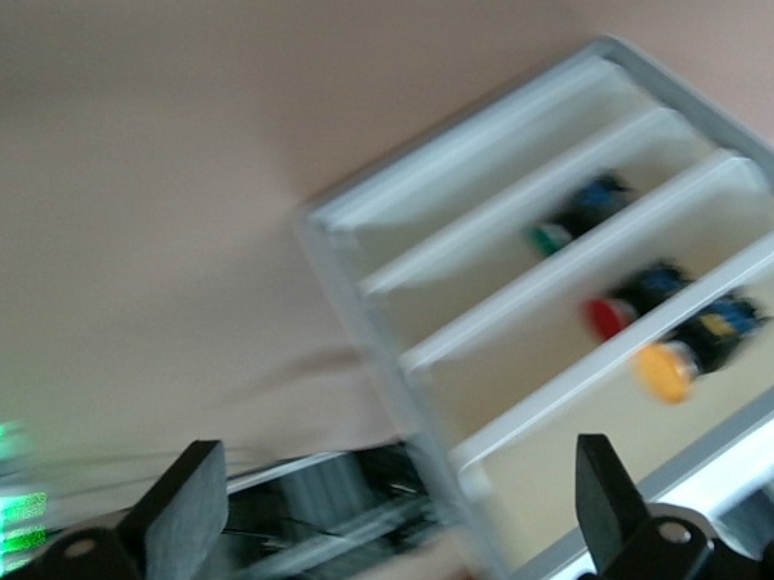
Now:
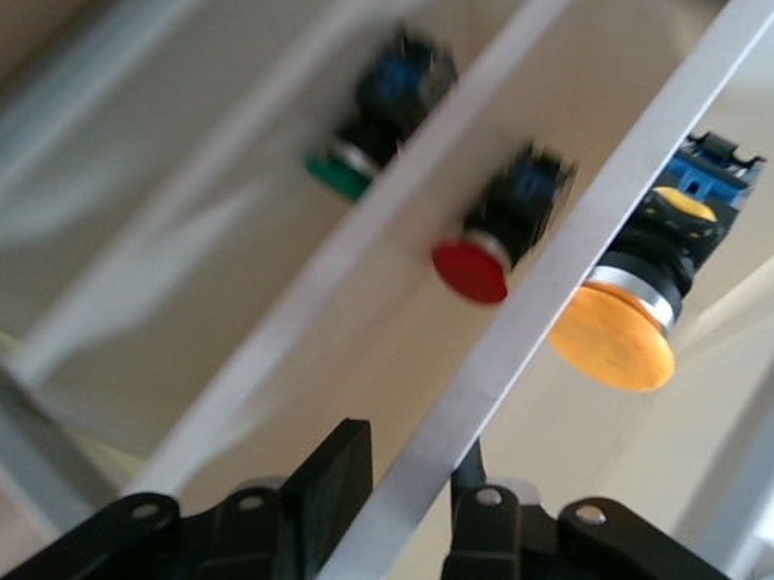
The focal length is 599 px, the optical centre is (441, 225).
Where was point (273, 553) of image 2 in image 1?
on the gripper
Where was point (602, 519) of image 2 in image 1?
on the gripper
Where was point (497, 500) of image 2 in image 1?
on the gripper
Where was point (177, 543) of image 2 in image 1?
on the gripper
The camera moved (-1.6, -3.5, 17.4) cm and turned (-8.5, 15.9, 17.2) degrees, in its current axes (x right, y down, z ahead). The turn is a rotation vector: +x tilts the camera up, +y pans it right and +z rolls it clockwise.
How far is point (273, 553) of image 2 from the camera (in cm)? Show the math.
Same point in image 1: it moves with the camera, so can't triangulate
Depth ~ 9.2 cm
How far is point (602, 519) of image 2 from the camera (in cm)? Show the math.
Same point in image 1: it moves with the camera, so can't triangulate
Depth ~ 10.6 cm
